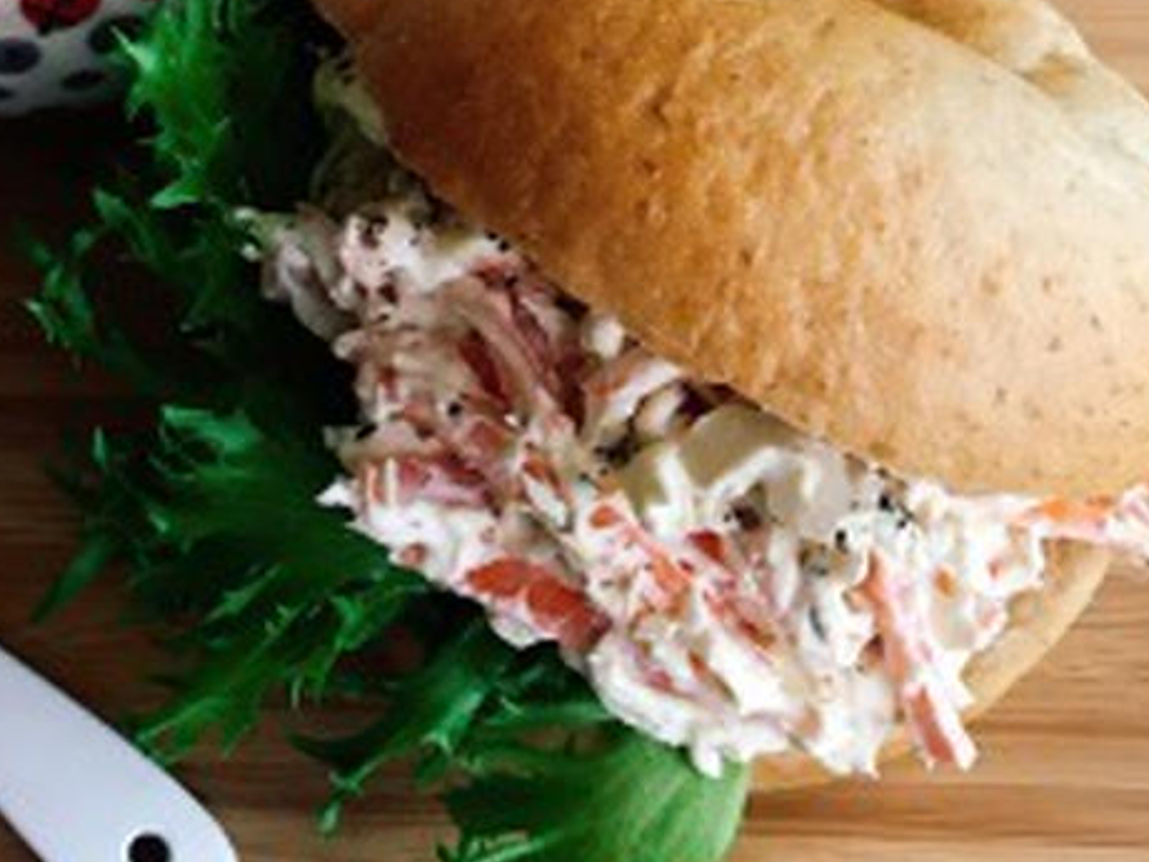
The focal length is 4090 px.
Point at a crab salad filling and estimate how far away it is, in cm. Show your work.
Position in the image: (648, 493)
Edge pixels: (258, 246), (970, 695)
Apparent size = √((970 − 258)² + (695 − 246)²) = 842 px
Actual size ≈ 10.1 cm
Depth = focal length × actual size / apparent size = 4090 × 10.1 / 842 = 49.1 cm
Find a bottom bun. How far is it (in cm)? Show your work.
Position in the image: (990, 665)
Edge pixels: (755, 790), (1107, 568)
Apparent size = √((1107 − 755)² + (790 − 568)²) = 416 px
Actual size ≈ 5.1 cm
Depth = focal length × actual size / apparent size = 4090 × 5.1 / 416 = 50.1 cm
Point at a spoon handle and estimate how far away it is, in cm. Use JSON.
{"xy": [18, 730], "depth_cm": 50.9}
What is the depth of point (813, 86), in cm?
47.2
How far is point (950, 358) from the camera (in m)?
0.467
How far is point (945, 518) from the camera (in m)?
0.487
